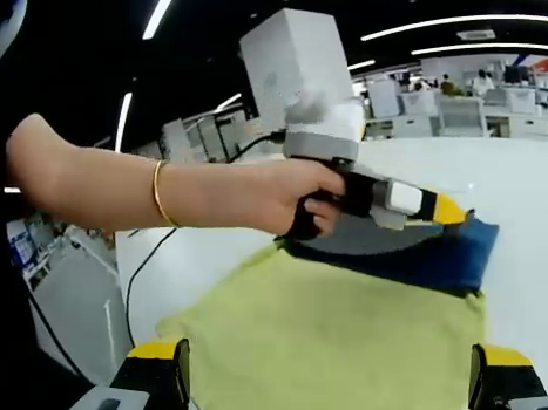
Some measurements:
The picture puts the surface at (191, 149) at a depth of two hundred twenty inches.
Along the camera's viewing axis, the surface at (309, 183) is eight inches out.
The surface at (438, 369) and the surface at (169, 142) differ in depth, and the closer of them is the surface at (438, 369).
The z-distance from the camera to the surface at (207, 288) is fifteen inches.
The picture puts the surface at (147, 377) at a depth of three inches.
